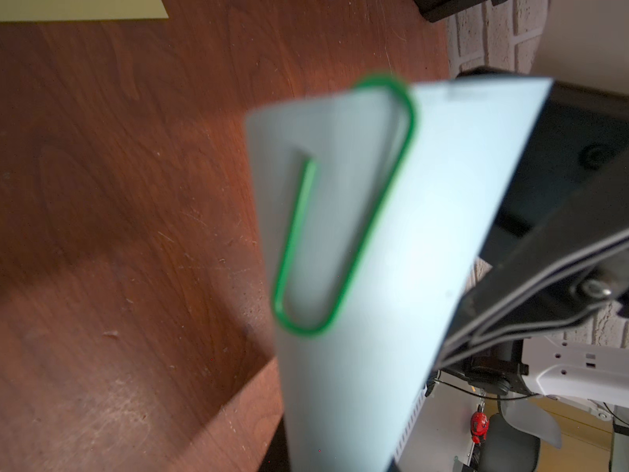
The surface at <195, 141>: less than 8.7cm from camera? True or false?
false

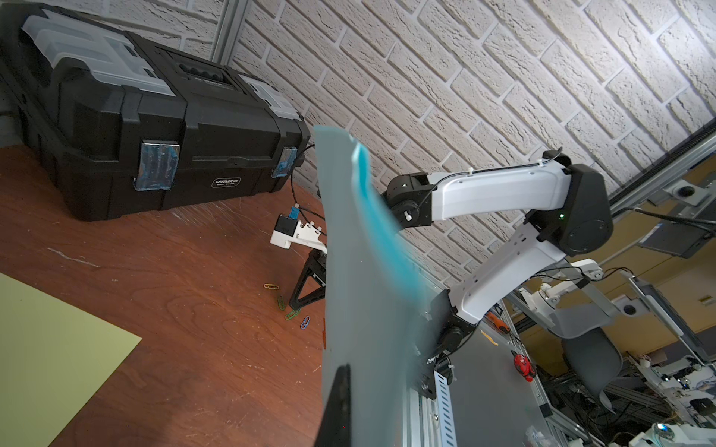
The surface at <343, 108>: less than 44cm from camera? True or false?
false

